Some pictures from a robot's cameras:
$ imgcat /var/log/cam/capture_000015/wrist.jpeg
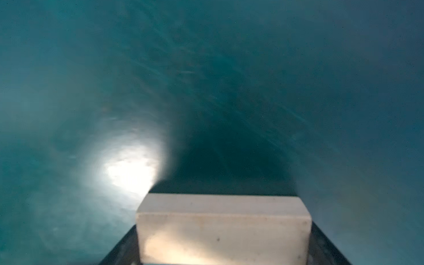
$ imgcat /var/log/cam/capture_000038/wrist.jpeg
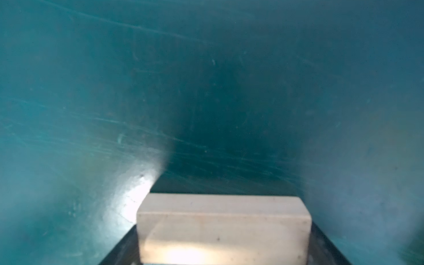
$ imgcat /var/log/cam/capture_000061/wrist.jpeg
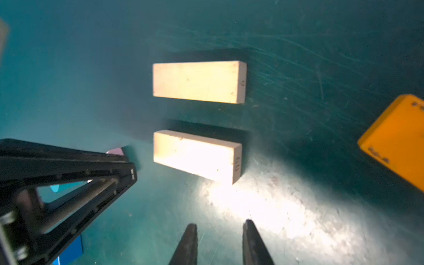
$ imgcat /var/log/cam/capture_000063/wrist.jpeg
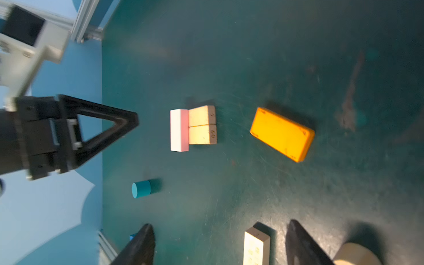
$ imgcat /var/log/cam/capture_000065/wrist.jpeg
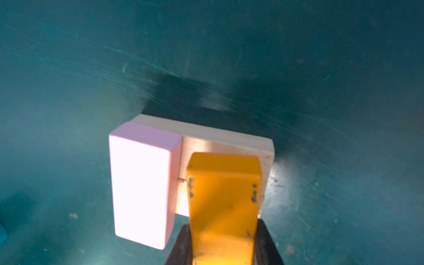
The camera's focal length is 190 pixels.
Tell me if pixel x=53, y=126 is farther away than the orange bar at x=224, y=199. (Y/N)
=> Y
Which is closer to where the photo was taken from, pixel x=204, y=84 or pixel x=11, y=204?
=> pixel x=204, y=84
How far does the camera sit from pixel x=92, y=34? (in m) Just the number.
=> 0.096
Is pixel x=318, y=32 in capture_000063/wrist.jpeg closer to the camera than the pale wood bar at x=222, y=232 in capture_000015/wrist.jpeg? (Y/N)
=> N
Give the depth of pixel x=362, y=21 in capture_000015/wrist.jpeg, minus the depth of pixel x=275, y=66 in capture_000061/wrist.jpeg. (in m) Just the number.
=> -0.046
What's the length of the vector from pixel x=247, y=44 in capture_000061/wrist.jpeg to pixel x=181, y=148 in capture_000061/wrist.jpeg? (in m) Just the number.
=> 0.083
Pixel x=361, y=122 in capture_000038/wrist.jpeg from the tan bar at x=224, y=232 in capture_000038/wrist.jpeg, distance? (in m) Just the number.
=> 0.074
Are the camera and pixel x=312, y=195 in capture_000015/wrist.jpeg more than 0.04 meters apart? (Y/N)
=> Y
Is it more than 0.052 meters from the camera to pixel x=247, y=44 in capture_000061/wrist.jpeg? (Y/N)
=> Y
